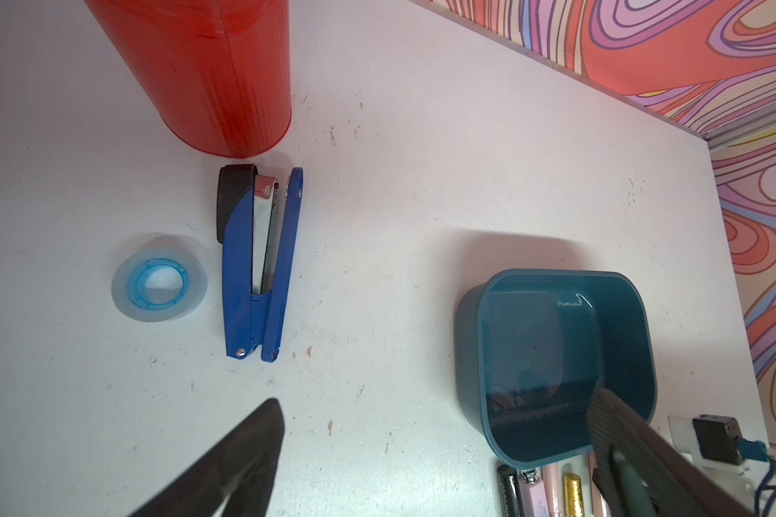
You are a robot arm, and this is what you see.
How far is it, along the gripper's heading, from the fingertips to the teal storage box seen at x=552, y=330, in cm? 23 centimeters
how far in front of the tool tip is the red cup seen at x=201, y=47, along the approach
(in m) 0.12 meters
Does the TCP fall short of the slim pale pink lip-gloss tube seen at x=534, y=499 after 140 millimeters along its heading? no
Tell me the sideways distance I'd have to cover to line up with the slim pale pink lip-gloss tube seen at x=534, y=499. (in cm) right by 11 centimeters
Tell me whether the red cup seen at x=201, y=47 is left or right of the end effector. left
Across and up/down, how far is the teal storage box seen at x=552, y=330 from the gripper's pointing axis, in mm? right by 162 millimeters, down by 170 millimeters
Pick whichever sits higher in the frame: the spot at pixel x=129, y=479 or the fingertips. the fingertips
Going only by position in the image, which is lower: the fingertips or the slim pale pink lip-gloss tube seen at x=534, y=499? the slim pale pink lip-gloss tube seen at x=534, y=499
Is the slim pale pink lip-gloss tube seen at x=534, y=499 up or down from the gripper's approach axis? down
